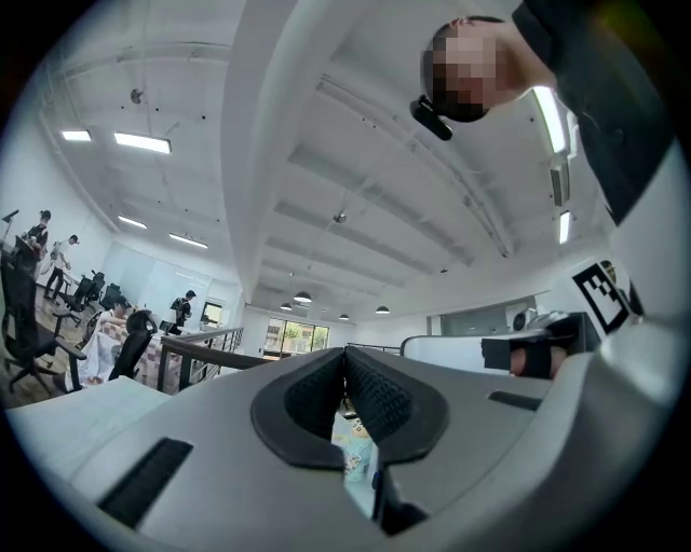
**Which is closer to the camera if you compare the spot at [281, 297] and the spot at [393, 211]?
A. the spot at [393, 211]
B. the spot at [281, 297]**
A.

**Depth estimate for the spot at [253, 190], please.
A. 4.1 feet
B. 1.9 feet**
A.

**Roughly how far is the spot at [393, 211] from the spot at [268, 230] in the actual scene?
A. 10.9 feet
B. 23.6 feet**
A.

**At what distance from the camera does the spot at [268, 230] appear?
A. 13.9 feet
B. 8.7 feet
C. 22.2 feet
D. 35.5 feet**
A.

**depth of the spot at [366, 204]
A. 16.5 feet
B. 9.9 feet
C. 27.6 feet**
B.

**Compare the depth of the spot at [400, 330] and the spot at [306, 256]; which is closer to the camera?
A. the spot at [400, 330]
B. the spot at [306, 256]**
B.

**How far would I have to move to get from the spot at [306, 256] to the spot at [281, 297] in a straight line?
A. 21.9 feet
B. 5.0 feet
C. 10.4 feet**
C.

